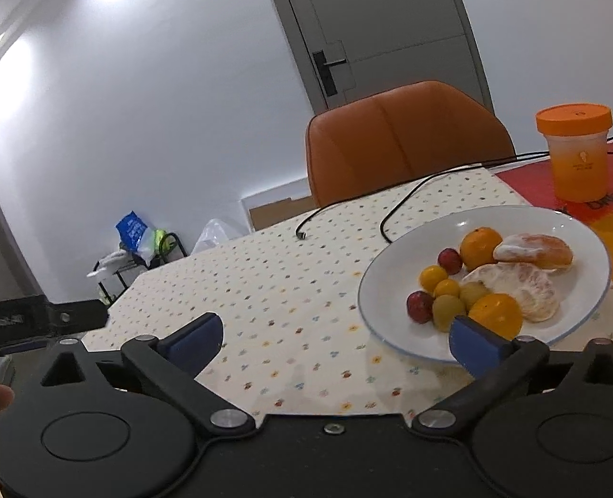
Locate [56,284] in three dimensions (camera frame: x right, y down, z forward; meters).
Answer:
(-2.088, 0.315, 2.417)

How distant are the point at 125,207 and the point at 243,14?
134.3cm

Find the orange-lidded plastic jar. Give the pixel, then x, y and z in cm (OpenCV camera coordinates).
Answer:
(573,155), at (30.7, -10.6, 31.6)

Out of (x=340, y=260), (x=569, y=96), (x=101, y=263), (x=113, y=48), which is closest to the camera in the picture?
(x=340, y=260)

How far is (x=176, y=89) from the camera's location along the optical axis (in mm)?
1701

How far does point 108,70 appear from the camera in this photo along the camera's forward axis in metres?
1.677

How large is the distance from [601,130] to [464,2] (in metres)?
1.549

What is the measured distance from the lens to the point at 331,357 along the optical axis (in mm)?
293

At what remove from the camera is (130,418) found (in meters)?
0.054

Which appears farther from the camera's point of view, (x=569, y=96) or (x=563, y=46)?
(x=569, y=96)

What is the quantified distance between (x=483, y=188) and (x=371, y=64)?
134.4 cm

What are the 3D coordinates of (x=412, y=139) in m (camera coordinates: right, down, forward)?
(0.236, -0.244, 0.748)

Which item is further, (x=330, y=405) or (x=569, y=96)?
(x=569, y=96)

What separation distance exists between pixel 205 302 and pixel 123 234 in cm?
164.5

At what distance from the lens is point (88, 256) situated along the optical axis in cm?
224.6

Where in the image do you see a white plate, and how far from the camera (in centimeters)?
(581, 241), 23.3 centimeters

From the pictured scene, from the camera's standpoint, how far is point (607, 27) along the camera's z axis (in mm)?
510

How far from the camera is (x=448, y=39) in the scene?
4.710 ft

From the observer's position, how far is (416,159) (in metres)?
0.754
